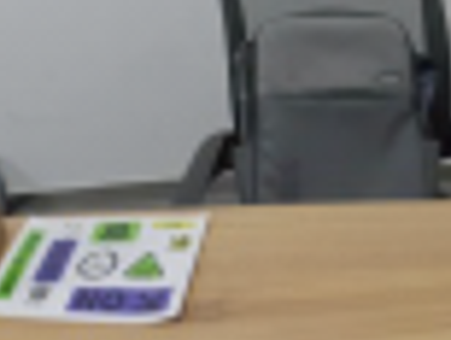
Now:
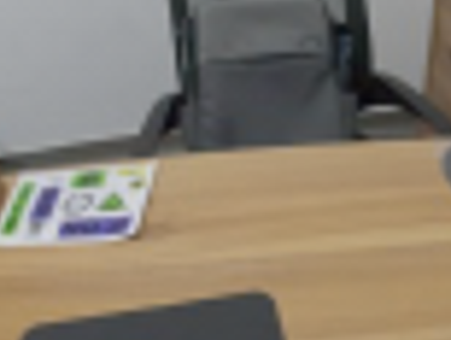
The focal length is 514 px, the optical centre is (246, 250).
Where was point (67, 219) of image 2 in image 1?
[82, 286]
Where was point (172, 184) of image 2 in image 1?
[229, 247]
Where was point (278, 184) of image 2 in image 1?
[374, 253]
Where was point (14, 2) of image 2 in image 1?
[50, 26]
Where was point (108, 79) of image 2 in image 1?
[149, 116]
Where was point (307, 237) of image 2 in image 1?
[422, 332]
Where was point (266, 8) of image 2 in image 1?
[340, 34]
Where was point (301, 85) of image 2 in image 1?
[379, 127]
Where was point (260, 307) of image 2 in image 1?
out of view
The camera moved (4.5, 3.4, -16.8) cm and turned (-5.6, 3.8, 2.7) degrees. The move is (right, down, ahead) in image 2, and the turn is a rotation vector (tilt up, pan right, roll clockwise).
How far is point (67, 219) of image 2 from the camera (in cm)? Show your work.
Match in image 1: (82, 286)
Lens distortion: too large to triangulate
Depth ≈ 59.9 cm
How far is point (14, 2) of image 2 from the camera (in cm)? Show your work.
Match in image 1: (50, 26)
Lens distortion: too large to triangulate
Depth ≈ 147.6 cm
